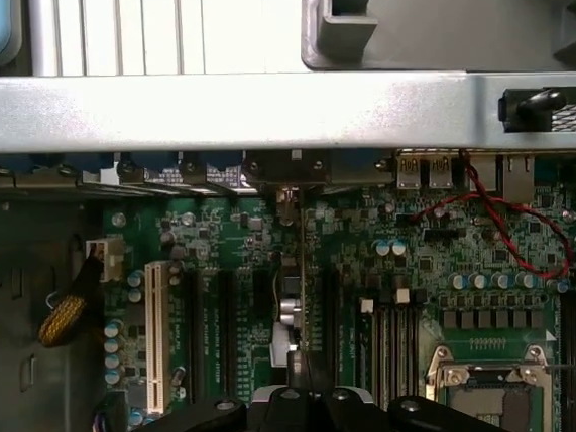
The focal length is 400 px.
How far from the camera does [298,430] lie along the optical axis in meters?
0.087

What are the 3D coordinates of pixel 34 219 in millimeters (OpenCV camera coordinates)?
(-119, 1, 182)

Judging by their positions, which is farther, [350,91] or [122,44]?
[122,44]

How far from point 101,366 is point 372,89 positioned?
0.764ft

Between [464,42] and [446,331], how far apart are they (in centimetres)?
17.9

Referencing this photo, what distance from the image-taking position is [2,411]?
6.25 inches

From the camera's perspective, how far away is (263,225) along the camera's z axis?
23.8 centimetres

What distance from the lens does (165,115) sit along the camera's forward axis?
86 millimetres

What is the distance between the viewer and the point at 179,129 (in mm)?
86

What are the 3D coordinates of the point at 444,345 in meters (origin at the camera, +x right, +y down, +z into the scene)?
(0.094, 0.079, 0.241)

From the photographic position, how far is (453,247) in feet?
0.792

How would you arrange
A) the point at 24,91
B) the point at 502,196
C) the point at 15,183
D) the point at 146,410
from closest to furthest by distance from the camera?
the point at 24,91
the point at 15,183
the point at 502,196
the point at 146,410

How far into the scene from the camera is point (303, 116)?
0.285 feet

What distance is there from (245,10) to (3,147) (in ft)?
0.684

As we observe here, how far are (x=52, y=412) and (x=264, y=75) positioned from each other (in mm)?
203

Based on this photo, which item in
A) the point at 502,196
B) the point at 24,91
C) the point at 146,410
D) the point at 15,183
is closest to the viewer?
the point at 24,91

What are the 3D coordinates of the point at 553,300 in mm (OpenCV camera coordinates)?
(160, 51, 243)

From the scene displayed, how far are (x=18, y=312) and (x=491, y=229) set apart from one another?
0.833 feet

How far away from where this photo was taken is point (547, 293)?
243 millimetres

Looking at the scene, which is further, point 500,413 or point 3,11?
point 500,413

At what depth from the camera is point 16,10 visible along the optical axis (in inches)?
8.90

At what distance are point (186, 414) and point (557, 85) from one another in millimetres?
115
